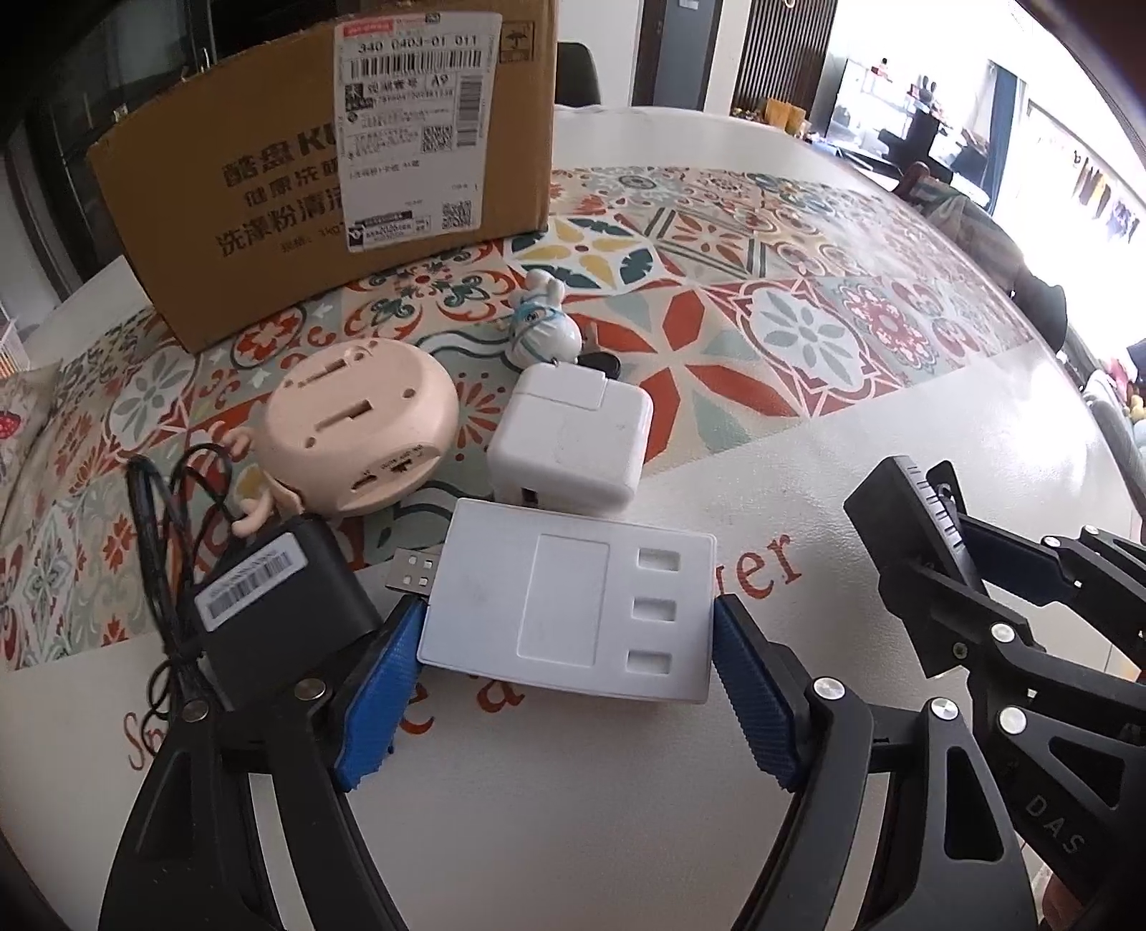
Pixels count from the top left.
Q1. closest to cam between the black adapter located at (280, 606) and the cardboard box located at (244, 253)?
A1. black adapter

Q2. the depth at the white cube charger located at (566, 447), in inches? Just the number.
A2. 4.9

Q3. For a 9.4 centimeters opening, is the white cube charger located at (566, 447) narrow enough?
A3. Yes

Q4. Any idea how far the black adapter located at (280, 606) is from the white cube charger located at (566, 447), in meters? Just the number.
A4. 0.091

